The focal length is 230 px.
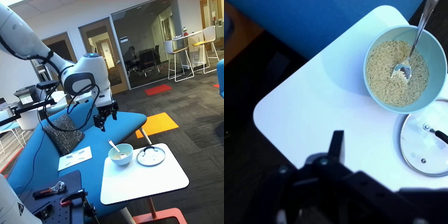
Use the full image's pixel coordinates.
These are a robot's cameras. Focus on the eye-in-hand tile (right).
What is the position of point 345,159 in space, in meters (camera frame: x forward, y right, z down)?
(0.458, 0.020, 0.096)

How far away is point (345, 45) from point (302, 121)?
168 mm

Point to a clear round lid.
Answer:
[419, 146]

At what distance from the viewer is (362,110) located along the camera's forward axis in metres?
0.454

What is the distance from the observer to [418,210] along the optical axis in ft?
0.237

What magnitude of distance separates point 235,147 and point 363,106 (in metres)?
0.833

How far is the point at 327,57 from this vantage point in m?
0.445

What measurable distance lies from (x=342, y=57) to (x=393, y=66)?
0.101 m

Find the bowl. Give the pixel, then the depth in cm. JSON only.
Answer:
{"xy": [437, 70], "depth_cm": 39.8}

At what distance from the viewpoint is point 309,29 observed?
1.984 feet

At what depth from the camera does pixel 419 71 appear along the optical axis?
1.374ft

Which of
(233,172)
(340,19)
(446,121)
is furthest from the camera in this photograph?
(233,172)

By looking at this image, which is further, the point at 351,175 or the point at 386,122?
the point at 386,122

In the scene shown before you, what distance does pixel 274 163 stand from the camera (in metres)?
1.106

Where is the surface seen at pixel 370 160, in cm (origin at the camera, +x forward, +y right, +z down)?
(46.0, 7.2, 9.9)

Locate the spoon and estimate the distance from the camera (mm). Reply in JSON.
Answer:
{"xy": [406, 67], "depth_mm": 419}

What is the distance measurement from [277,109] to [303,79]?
0.076 m

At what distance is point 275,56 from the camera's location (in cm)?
110.4

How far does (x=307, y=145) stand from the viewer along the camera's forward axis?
45.3cm

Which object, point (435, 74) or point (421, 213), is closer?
point (421, 213)
